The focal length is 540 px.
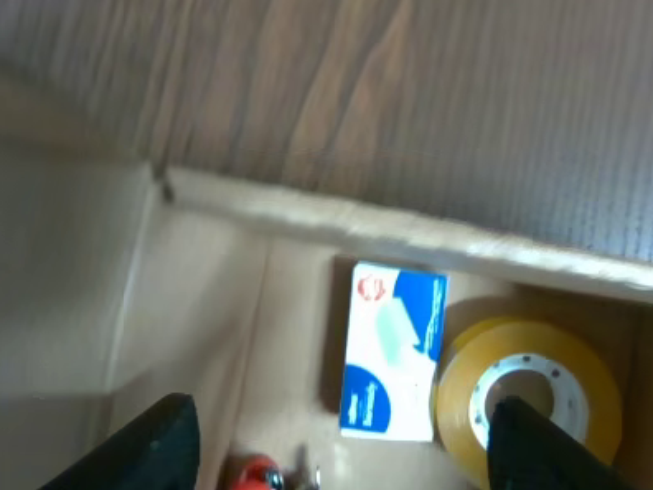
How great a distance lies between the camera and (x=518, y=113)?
187mm

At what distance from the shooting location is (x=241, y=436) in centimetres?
18.5

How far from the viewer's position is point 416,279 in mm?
165

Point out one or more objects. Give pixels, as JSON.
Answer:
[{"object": "yellowish tape roll", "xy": [525, 391]}]

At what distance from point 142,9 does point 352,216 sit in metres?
0.158

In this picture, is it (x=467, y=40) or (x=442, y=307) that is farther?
(x=467, y=40)

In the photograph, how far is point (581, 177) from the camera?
184 millimetres

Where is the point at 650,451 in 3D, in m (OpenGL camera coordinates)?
(0.096, -0.061, -0.156)

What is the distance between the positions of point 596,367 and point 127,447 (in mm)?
143

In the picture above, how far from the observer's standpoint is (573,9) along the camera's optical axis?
187mm

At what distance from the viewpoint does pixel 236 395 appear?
18.5 cm

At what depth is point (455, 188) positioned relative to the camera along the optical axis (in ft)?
0.614

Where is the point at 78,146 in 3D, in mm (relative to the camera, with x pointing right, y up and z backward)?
(-92, 37, -199)

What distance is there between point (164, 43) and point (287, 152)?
0.063 m

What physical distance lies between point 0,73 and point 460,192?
17.8cm

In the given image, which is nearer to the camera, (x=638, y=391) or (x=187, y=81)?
(x=638, y=391)

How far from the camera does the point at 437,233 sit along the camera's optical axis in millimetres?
87
